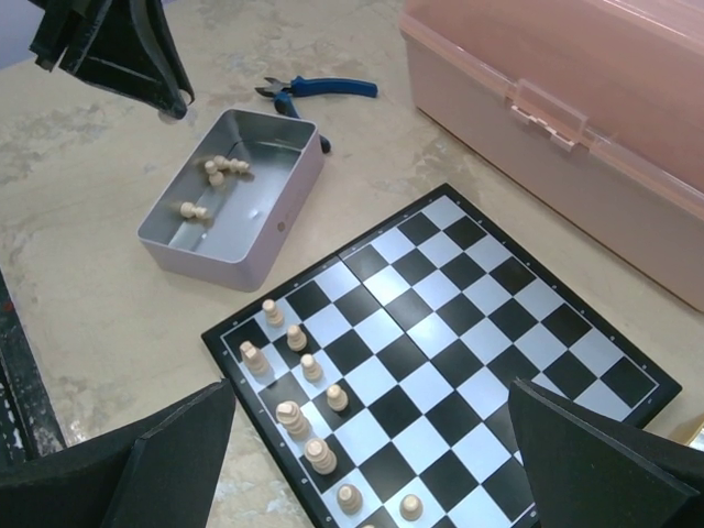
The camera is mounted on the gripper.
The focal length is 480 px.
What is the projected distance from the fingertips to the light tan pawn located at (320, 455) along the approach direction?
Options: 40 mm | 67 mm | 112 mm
67 mm

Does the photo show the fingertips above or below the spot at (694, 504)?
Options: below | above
above

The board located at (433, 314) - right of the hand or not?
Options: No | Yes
Yes

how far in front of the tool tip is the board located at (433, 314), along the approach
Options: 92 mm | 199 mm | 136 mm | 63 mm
199 mm

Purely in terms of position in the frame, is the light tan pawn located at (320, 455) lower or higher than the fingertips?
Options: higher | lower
lower

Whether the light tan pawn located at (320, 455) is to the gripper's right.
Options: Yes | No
No

